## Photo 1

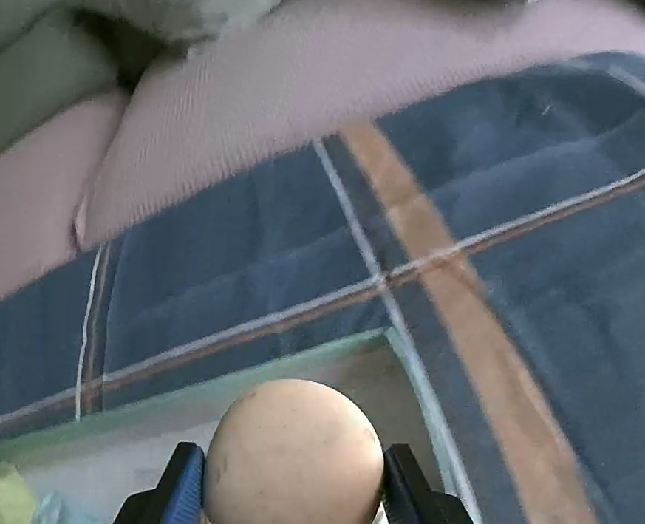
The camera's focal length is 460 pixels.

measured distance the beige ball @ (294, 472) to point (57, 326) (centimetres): 28.7
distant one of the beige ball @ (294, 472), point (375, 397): point (375, 397)
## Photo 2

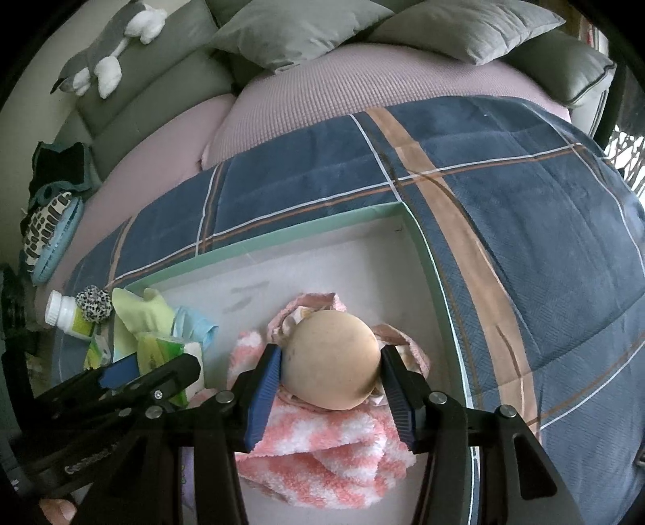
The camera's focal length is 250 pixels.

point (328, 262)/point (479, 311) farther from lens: point (328, 262)
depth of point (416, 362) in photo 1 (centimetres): 20.2
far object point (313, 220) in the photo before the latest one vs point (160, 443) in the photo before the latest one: point (313, 220) in the photo before the latest one
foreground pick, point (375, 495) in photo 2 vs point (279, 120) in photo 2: point (375, 495) in photo 2
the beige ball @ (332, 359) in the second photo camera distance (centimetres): 10.7
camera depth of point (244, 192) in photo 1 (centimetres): 33.3
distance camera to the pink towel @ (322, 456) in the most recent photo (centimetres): 10.6
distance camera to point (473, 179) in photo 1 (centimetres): 26.2
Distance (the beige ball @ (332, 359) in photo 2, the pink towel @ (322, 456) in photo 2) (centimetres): 5.5
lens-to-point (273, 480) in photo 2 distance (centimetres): 10.9
